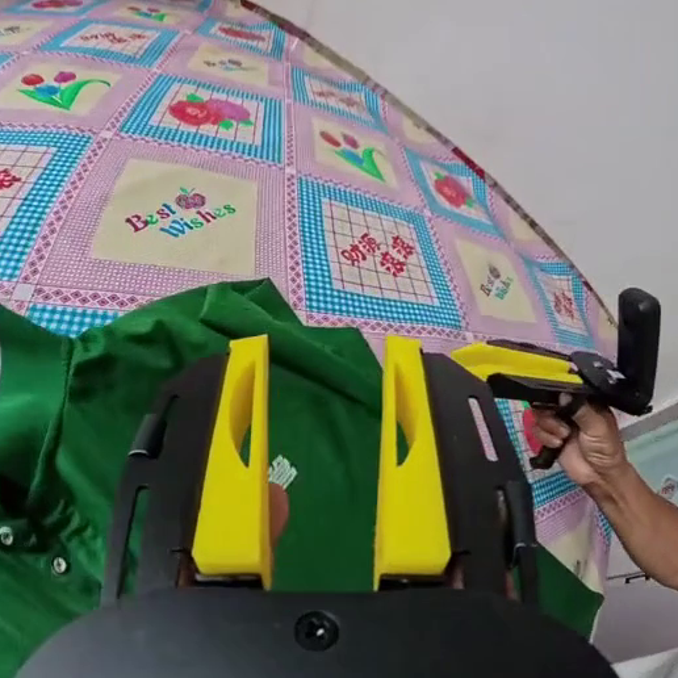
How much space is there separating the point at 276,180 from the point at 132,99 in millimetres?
293

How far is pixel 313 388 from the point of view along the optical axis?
347 mm

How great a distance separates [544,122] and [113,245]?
37.30 inches

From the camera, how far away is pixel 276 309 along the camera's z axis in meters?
0.382

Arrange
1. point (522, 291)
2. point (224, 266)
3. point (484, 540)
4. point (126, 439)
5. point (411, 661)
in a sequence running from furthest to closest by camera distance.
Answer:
point (522, 291), point (224, 266), point (126, 439), point (484, 540), point (411, 661)

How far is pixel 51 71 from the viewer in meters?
0.422

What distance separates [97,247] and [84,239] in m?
0.019

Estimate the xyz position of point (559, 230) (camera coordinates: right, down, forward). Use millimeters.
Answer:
(596, -295, 877)

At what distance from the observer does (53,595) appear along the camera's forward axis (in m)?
0.164

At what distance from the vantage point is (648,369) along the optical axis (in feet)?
0.831

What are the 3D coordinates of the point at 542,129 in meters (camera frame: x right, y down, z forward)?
(0.504, -0.520, 0.752)

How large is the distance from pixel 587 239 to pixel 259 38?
1.074 metres

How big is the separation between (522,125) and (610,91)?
0.804 feet

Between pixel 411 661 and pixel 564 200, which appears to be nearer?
pixel 411 661

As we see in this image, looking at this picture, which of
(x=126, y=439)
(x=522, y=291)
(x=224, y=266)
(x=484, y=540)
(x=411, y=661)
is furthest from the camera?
(x=522, y=291)

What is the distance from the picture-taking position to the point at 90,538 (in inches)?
7.88

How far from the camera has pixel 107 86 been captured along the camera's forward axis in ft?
1.524

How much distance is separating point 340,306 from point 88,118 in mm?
460

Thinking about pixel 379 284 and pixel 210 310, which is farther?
pixel 379 284

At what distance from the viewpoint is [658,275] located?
30.26 inches

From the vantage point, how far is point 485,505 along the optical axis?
7.2cm

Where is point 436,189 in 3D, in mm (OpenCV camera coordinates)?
(218, -332, 771)

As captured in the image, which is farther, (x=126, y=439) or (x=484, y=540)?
(x=126, y=439)
